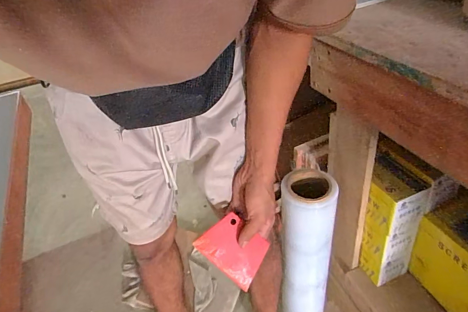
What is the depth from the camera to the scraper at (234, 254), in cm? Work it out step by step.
Opposite edges: (194, 241), (249, 289)
Real size parallel to the image plane: about 11.8 cm
Size in pixels = sqrt((249 - 194)^2 + (289 - 241)^2) = 73 px
Focal length: about 330 px
Depth = focal length * real size / size in pixels = 330 * 11.8 / 73 = 53.3 cm
